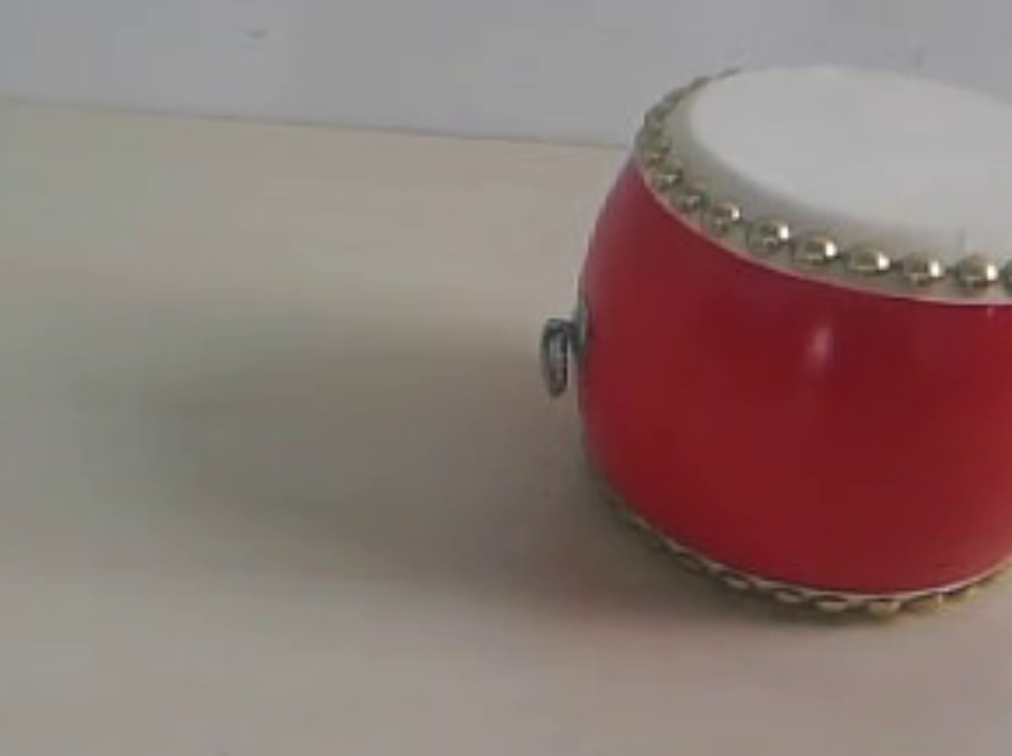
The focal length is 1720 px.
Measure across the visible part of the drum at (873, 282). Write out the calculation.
Actual span ≈ 14.1 cm
Edges: (732, 582), (963, 91)
Span in the image = √((963 - 732)² + (582 - 91)²) = 543 px
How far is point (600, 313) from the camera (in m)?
0.43
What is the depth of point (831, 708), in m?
0.41
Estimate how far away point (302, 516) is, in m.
0.45
